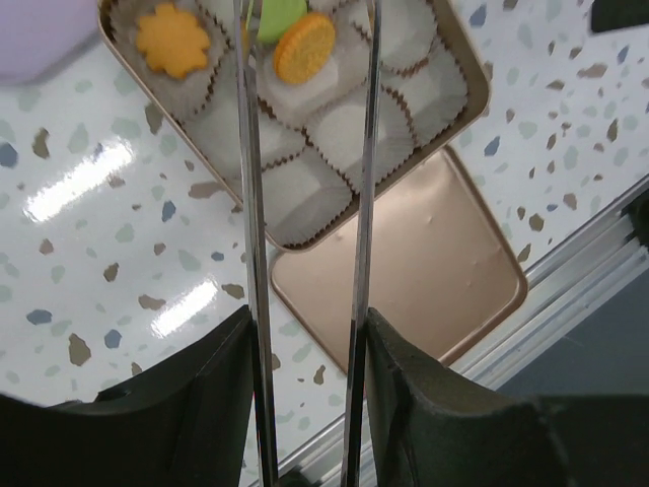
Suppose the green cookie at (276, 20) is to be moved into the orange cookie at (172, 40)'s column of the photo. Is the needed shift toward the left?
yes
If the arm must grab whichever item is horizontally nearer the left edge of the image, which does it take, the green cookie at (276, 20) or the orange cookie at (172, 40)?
the orange cookie
